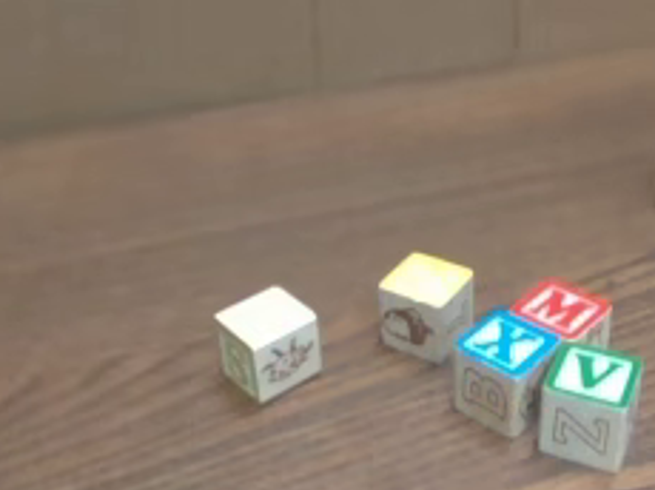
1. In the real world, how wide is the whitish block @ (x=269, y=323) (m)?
The true width of the whitish block @ (x=269, y=323) is 0.042 meters.
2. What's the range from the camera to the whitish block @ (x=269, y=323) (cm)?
The estimated depth of the whitish block @ (x=269, y=323) from the camera is 36.2 centimeters.
